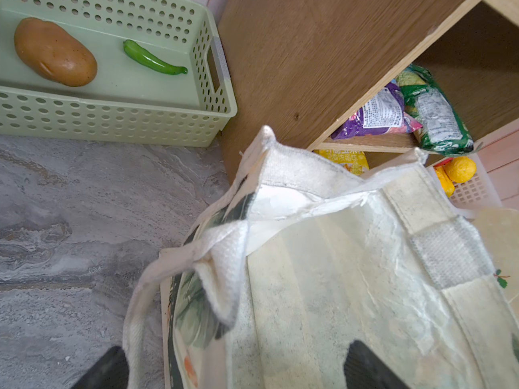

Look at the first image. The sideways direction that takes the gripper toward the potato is left.
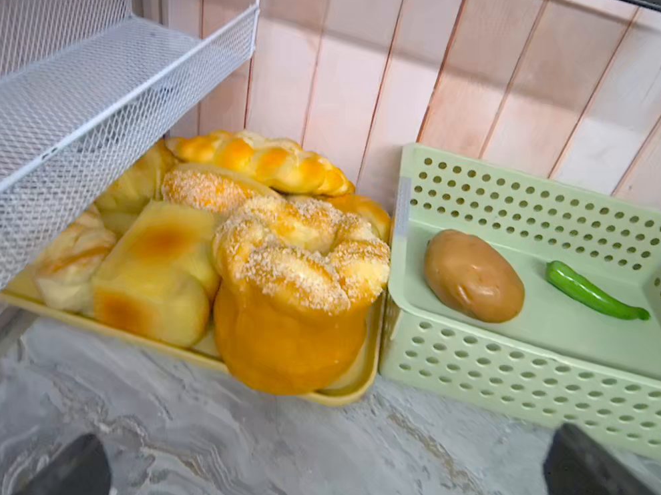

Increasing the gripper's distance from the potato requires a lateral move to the left.
